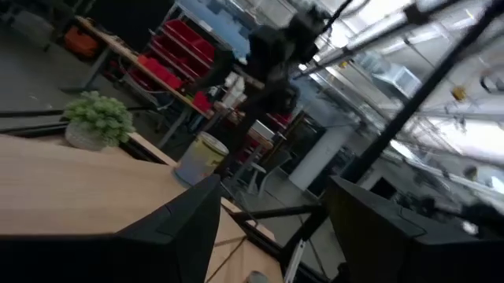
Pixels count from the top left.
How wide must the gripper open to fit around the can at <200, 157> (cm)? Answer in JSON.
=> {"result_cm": 6.2}
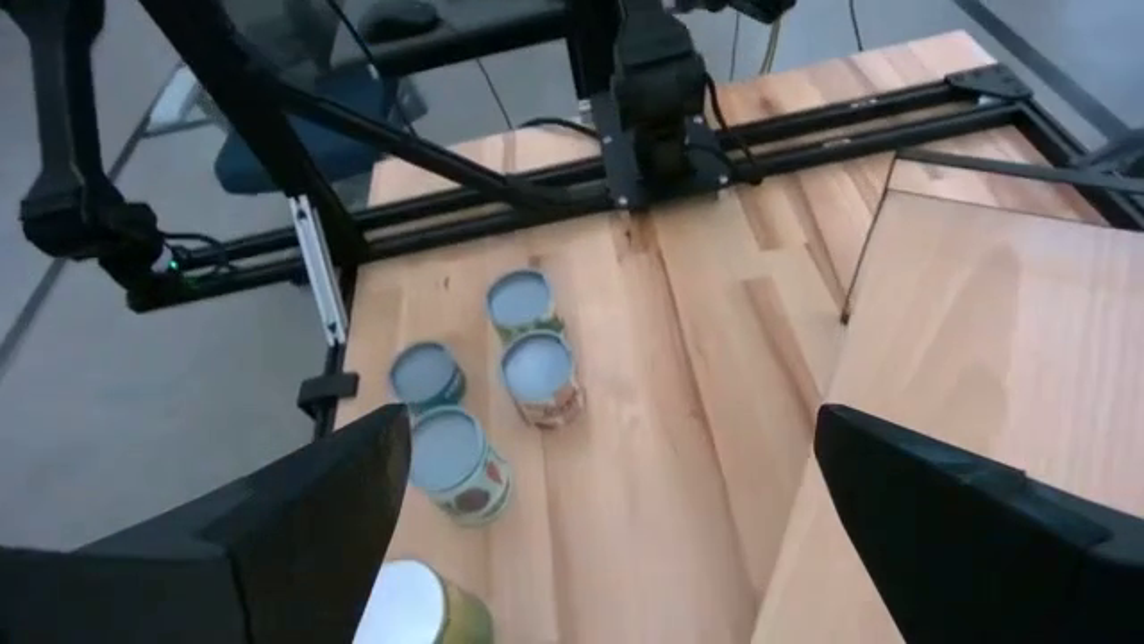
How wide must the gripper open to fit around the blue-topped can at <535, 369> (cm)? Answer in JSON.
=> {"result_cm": 5.5}
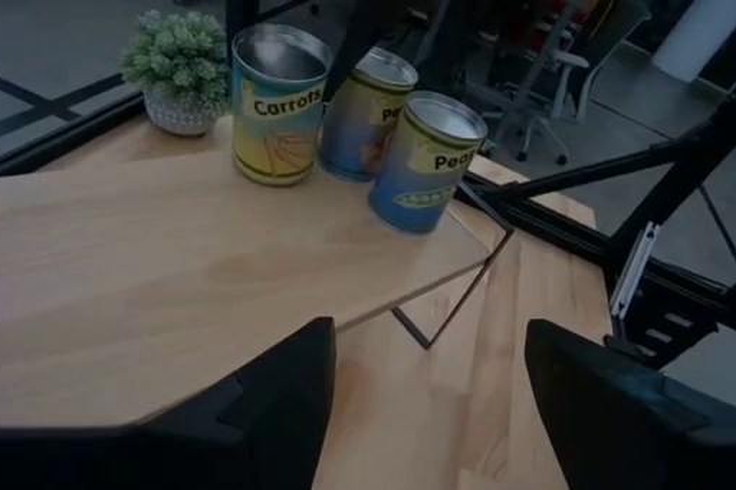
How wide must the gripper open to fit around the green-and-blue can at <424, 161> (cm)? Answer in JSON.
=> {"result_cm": 6.3}
